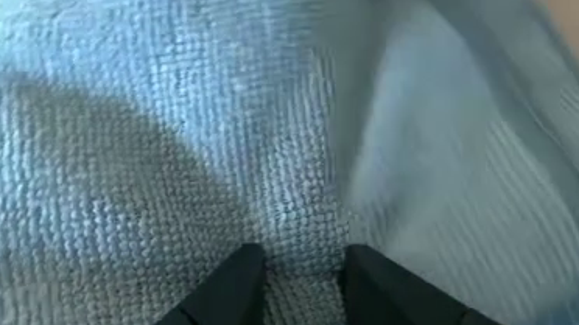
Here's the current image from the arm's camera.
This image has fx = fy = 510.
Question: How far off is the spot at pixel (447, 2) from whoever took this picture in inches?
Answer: 5.7in

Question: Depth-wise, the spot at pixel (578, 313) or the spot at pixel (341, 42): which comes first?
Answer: The spot at pixel (578, 313)

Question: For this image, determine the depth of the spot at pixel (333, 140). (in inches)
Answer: 4.7in

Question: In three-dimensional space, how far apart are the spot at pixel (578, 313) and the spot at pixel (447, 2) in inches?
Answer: 3.5in

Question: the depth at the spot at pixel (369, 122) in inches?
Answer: 4.9in

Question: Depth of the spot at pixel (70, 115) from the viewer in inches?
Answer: 4.5in

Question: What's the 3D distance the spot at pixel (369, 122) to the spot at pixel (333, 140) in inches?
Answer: 0.4in

